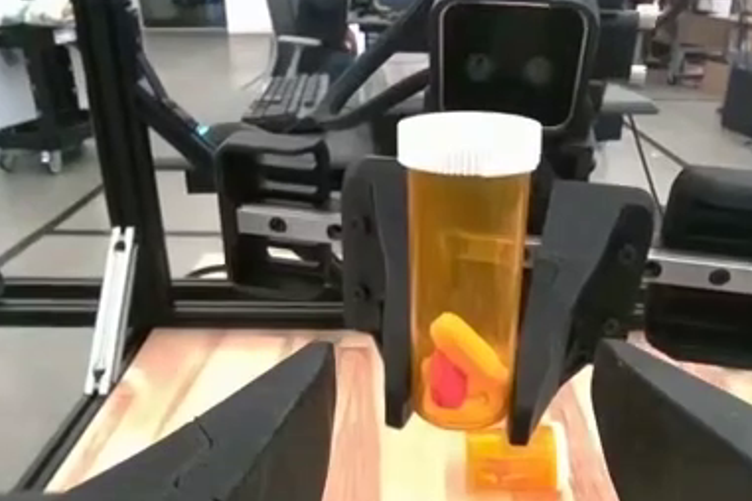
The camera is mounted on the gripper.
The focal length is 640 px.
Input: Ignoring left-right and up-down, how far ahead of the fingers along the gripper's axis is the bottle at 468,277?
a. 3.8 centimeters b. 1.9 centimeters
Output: b. 1.9 centimeters
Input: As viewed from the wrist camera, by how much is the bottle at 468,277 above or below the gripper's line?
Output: Up by 0.9 centimeters.
